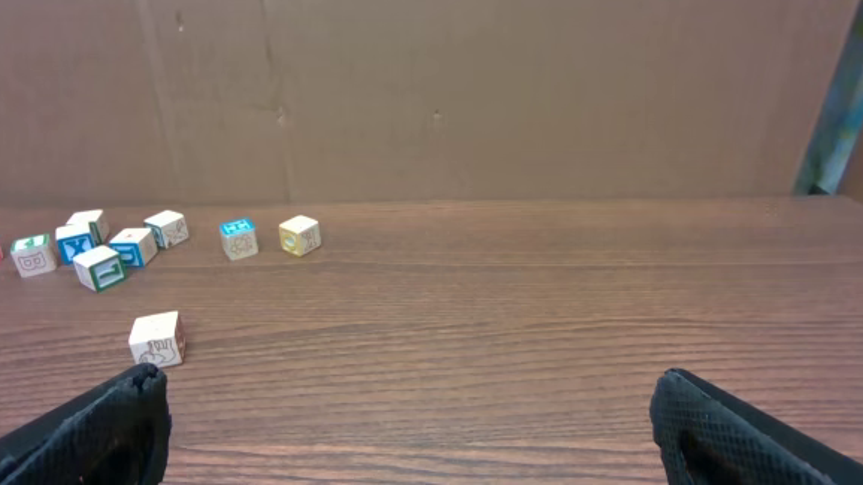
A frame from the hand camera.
Question: In the left-right direction, how far is the pale wooden cube near (300, 239) from the fingers?
Options: right: 0.128 m | left: 0.128 m
Answer: left: 0.128 m

Question: How much more forward travel do the fingers need to be level with the pale wooden cube near (300, 239)?
Options: 0.762 m | 0.376 m
Answer: 0.376 m

